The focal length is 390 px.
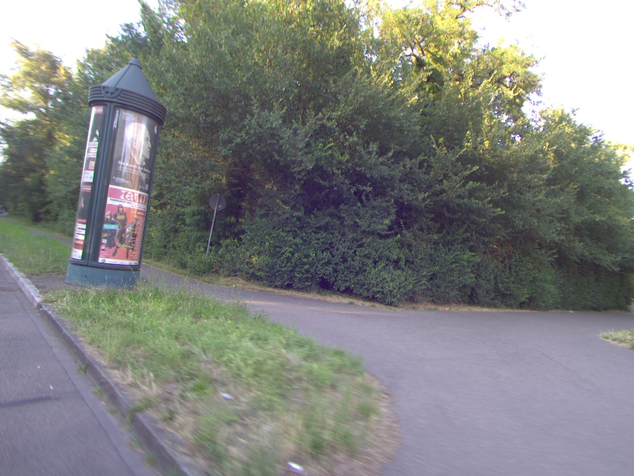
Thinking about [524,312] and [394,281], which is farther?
[524,312]

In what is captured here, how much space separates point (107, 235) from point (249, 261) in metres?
5.00

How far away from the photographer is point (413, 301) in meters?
13.6

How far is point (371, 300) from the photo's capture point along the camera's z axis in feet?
42.1

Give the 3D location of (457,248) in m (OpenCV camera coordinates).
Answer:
(5.24, 0.37, 14.54)

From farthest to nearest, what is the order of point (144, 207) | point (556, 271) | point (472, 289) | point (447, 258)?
1. point (556, 271)
2. point (472, 289)
3. point (447, 258)
4. point (144, 207)

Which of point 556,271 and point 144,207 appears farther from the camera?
point 556,271

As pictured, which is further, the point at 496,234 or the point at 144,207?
the point at 496,234

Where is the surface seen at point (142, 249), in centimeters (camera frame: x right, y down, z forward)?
(-437, 28, 979)

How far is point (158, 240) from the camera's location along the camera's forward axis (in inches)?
687

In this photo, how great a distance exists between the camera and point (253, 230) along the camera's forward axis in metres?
13.3

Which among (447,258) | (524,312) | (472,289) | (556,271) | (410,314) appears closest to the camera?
(410,314)

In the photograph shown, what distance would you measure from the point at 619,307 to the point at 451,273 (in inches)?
1442

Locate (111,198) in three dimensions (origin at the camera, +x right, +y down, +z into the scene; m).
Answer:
(-4.64, -0.85, 8.86)

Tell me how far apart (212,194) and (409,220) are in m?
7.64

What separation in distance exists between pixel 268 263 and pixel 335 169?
372 centimetres

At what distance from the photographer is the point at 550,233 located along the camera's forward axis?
16953mm

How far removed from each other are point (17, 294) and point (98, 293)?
1.87 metres

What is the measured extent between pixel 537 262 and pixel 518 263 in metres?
1.70

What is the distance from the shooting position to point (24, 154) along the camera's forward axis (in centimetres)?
4541

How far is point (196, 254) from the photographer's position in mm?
14710

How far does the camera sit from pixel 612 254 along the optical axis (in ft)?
80.0

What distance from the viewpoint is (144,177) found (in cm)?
942
